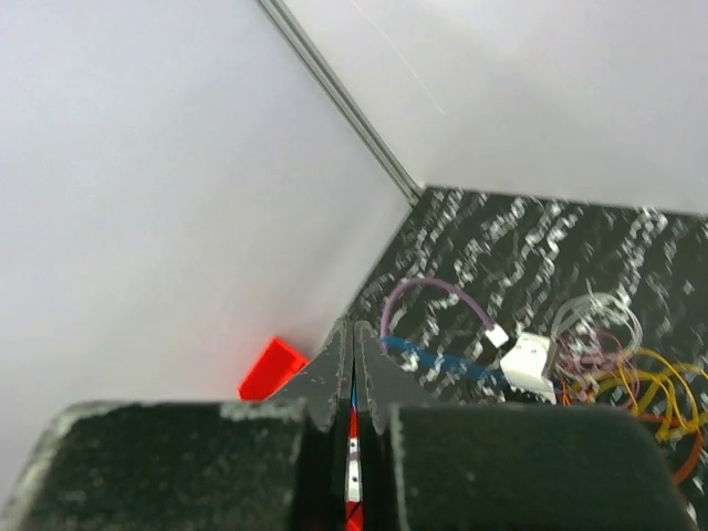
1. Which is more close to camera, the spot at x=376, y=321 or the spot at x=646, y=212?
spot at x=646, y=212
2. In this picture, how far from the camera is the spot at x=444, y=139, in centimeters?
88.2
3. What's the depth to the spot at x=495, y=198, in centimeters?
93.5
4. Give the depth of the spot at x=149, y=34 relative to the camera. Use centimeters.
69.3
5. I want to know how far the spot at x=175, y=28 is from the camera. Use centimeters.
71.3
